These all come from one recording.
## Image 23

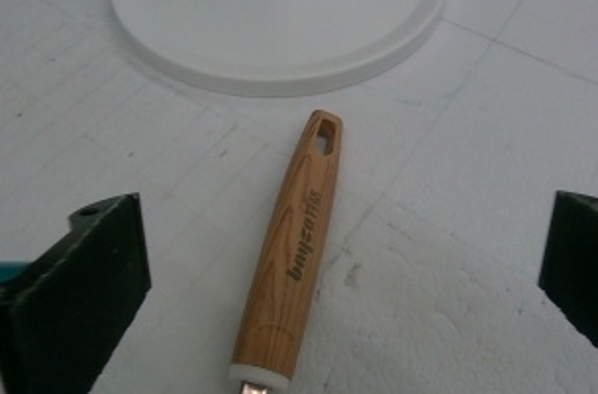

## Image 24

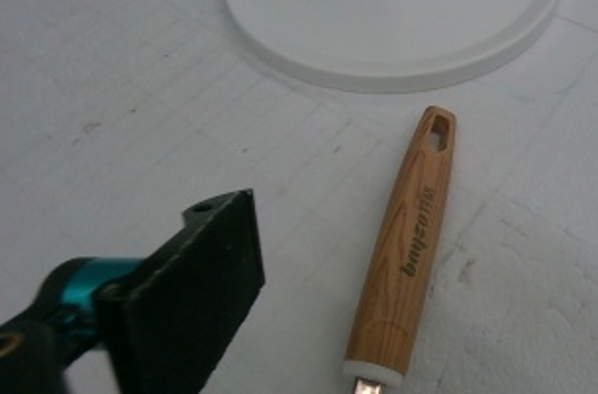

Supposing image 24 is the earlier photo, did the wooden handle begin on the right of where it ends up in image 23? yes
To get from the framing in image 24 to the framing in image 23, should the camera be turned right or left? right
